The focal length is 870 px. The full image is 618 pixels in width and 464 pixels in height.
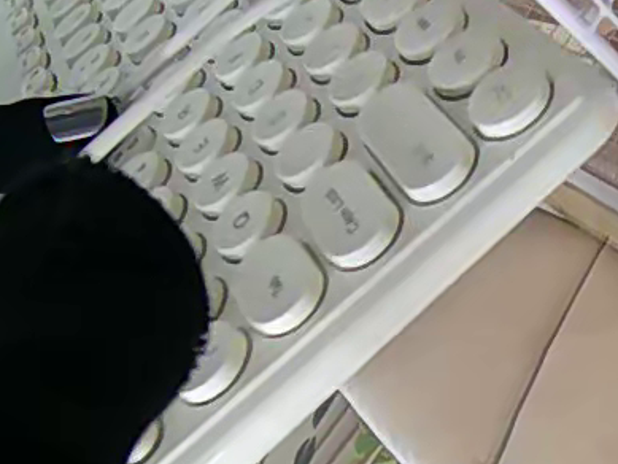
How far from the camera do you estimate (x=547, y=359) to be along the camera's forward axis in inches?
21.11

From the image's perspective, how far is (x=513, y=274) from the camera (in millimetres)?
593

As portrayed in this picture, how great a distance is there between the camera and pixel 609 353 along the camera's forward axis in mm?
512

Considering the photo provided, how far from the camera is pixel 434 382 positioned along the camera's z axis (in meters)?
0.58

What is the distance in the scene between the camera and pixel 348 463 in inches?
23.36

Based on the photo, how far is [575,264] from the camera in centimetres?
56.5

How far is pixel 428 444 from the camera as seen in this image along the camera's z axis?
1.831 feet

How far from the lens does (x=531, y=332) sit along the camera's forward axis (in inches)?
21.86

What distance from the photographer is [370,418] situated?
1.974 ft
